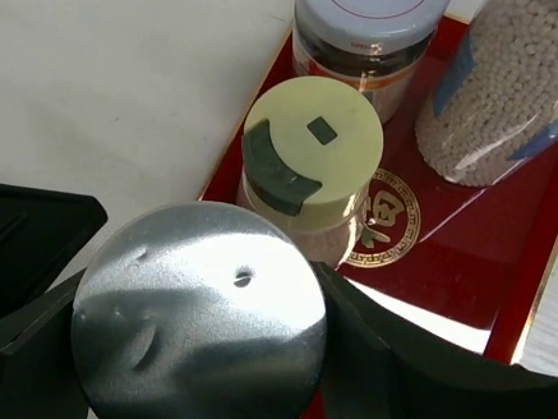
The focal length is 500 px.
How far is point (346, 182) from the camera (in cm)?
16.2
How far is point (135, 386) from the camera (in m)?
0.104
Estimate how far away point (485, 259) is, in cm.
25.5
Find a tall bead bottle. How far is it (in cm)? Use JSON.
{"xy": [527, 67], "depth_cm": 16.8}
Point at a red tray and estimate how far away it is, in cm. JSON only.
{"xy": [476, 245], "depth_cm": 25.7}
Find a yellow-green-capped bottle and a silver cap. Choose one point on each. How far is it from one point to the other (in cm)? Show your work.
Yellow-green-capped bottle: pixel (313, 150), depth ≈ 16.6 cm
Silver cap: pixel (196, 322), depth ≈ 10.6 cm
Gap across the image ≈ 5.6 cm
Depth gap = 16.6 − 10.6 = 6.0 cm
Straight-line distance = √(gap across the image² + depth gap²) = √(5.6² + 6.0²) = 8.2 cm
